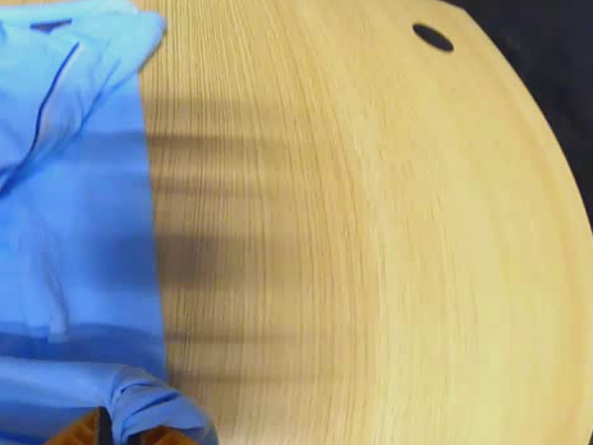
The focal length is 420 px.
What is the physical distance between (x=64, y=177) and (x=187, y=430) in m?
0.177

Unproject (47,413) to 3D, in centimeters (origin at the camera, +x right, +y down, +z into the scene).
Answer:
(-9.6, 9.4, 13.2)

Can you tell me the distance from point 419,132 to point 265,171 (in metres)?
0.157

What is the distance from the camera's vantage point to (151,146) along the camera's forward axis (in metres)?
0.250

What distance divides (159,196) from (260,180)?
65mm

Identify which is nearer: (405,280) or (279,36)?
(405,280)

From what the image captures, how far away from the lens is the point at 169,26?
32.1 centimetres

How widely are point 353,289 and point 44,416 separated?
183mm

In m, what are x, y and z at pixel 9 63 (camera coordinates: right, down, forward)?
(-0.200, -0.145, 0.232)

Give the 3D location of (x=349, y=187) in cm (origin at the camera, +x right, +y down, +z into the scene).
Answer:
(3.7, -2.6, 28.0)

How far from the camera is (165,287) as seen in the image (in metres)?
0.207

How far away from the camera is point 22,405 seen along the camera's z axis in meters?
0.129

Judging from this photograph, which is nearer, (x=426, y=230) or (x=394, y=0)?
(x=426, y=230)

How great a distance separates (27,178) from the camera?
0.201 meters

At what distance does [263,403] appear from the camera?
0.196 metres

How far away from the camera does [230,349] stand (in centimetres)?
20.4

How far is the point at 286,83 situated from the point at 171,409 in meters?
0.278

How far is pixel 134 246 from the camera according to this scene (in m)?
0.209

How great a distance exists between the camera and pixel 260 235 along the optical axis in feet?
0.789

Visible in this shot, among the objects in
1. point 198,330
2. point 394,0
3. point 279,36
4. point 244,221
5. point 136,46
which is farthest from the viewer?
point 394,0

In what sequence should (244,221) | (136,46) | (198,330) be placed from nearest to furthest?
(198,330) < (244,221) < (136,46)

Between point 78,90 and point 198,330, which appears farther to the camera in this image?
point 78,90

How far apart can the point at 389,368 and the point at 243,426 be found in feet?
0.304
